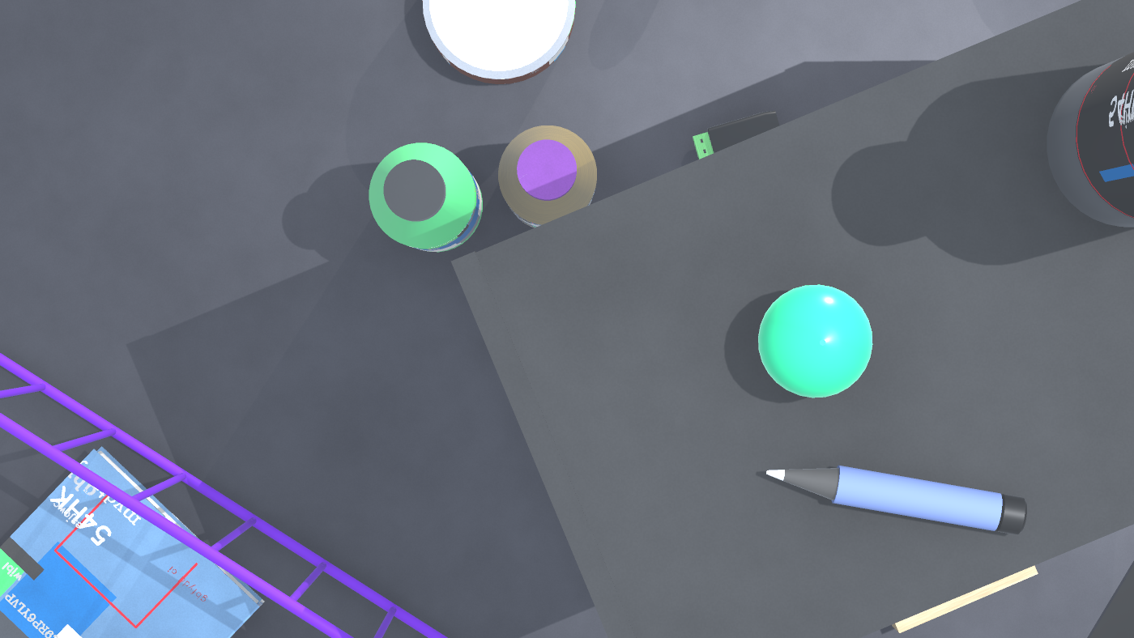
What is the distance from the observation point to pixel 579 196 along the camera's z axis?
1.006 m

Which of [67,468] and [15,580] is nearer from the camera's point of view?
[67,468]

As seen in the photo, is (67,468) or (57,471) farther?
(57,471)

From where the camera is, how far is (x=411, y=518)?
1119mm

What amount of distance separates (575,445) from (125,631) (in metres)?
0.486

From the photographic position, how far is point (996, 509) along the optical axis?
0.692m

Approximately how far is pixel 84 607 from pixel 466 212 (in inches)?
12.80

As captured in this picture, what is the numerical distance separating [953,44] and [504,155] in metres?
0.283

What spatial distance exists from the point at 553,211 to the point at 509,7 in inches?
5.56

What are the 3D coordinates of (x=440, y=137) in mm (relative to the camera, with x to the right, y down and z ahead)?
(-73, -104, 1116)

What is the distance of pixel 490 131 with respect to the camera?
3.661 ft

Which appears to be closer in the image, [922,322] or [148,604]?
[922,322]

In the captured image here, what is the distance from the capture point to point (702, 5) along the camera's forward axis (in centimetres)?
111.5

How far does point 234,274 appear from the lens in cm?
111.7

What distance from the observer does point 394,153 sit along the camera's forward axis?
1.000m

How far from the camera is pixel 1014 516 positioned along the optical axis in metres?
0.692

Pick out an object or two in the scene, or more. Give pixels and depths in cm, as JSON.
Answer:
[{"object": "plug", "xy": [734, 133], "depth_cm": 110.6}, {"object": "bottle", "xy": [425, 197], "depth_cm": 95.7}]

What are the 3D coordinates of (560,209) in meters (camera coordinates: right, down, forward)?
(-0.003, -0.057, 1.005)
